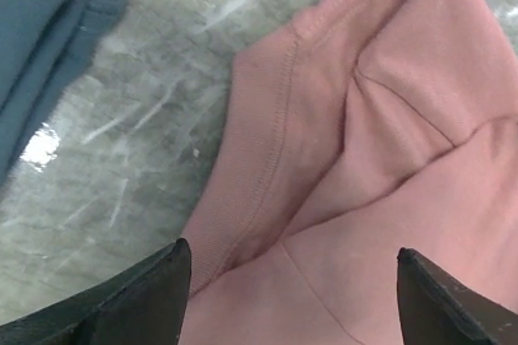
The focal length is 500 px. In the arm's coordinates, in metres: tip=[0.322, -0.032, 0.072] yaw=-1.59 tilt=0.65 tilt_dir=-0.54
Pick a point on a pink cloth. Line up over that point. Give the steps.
Pink cloth: at (388, 127)
Where the gripper would land: (246, 197)
Gap right in the picture ~ 0.059 m
Gap up in the picture ~ 0.026 m
Picture right, in the arm's axes = (cos(yaw), sin(yaw)) = (cos(-1.59), sin(-1.59)) = (-0.019, -1.000)
Picture up, in the arm's axes = (-sin(yaw), cos(yaw)) = (1.000, -0.019)
Move = gap right * picture right + gap up * picture up = 0.059 * (-0.019, -1.000) + 0.026 * (1.000, -0.019) = (0.025, -0.059) m
New position = tip + move = (0.322, -0.032) + (0.025, -0.059) = (0.347, -0.091) m
Length of the move = sqrt(0.025**2 + (-0.059)**2) = 0.064 m
Lined up already (within 0.02 m)? 0.064 >= 0.02, so no
